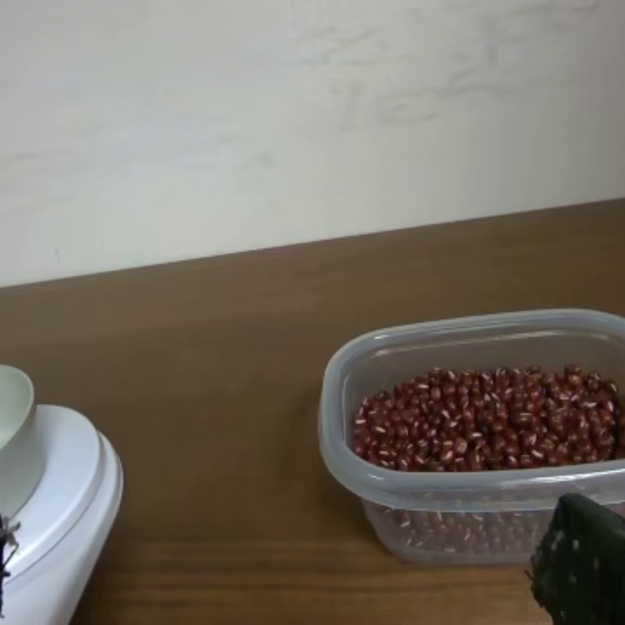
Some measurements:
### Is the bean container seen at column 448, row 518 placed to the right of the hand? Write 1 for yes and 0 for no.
1

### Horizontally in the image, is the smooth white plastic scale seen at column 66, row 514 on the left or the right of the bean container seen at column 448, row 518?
Left.

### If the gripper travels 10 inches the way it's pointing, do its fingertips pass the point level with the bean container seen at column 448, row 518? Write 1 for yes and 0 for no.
1

